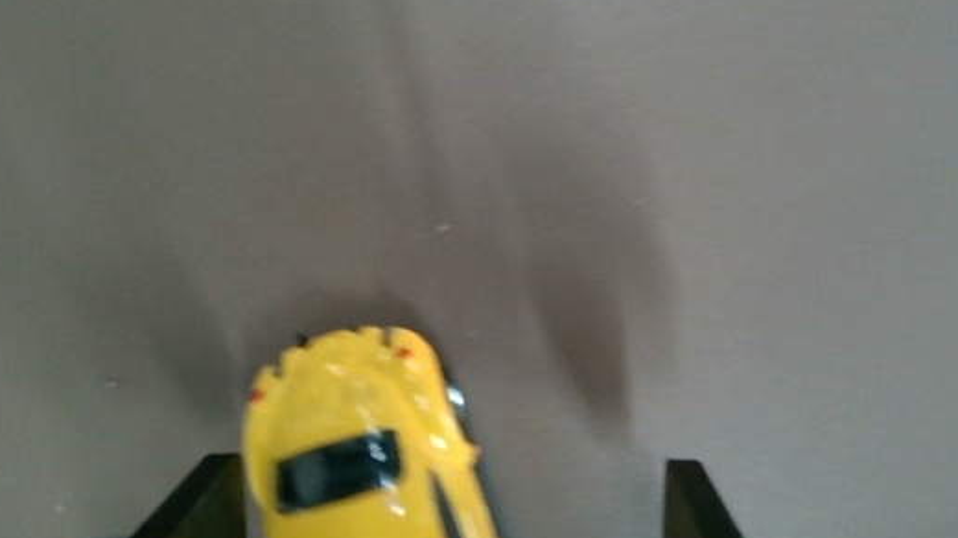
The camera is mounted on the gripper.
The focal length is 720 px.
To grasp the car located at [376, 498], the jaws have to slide left.
